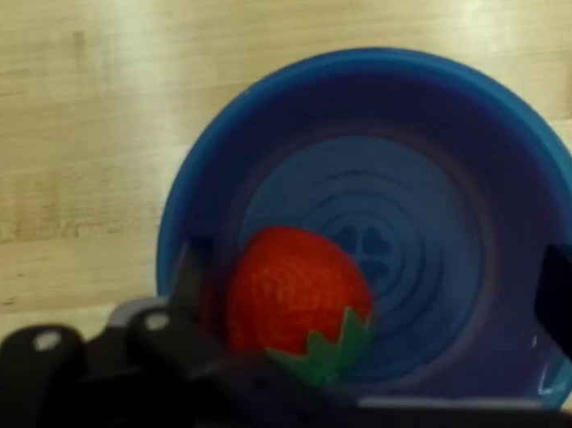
| farther item, the blue bowl at x=430, y=257 vs pixel x=122, y=368 | The blue bowl at x=430, y=257 |
| camera depth of pixel x=66, y=178 | 9 in |
| depth margin pixel x=434, y=216 over pixel x=261, y=400 | 3 in |
| nearer of pixel x=87, y=346 and pixel x=207, y=2 | Pixel x=87, y=346 |
| pixel x=421, y=393 camera depth | 6 in |
